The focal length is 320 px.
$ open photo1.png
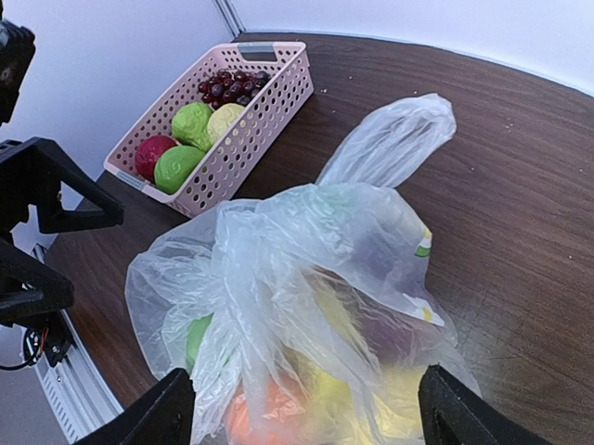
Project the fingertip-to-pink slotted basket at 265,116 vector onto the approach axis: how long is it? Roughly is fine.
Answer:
35 cm along the approach axis.
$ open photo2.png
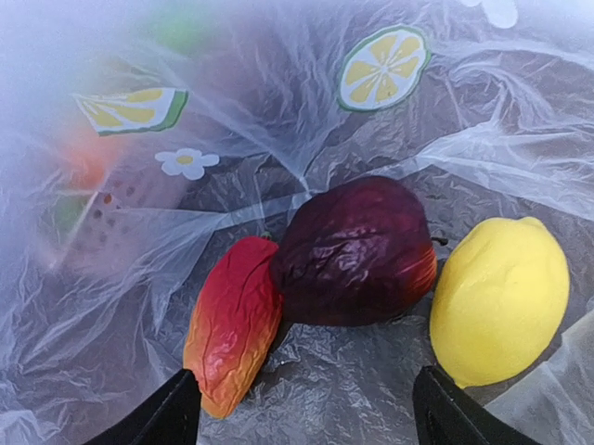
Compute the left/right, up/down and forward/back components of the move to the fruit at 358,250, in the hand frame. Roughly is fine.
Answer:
2 cm to the right, 2 cm up and 5 cm forward, relative to the hand.
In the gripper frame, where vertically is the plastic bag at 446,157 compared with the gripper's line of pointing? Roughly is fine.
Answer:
Offset is 5 cm up.
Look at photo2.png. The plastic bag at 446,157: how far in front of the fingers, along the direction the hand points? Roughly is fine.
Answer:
14 cm or so.
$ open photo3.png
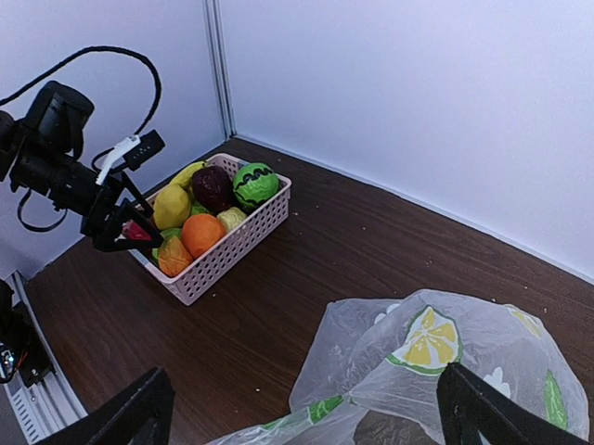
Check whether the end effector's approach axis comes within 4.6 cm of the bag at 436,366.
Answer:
No
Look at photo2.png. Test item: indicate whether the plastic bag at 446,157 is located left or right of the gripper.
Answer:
Right!
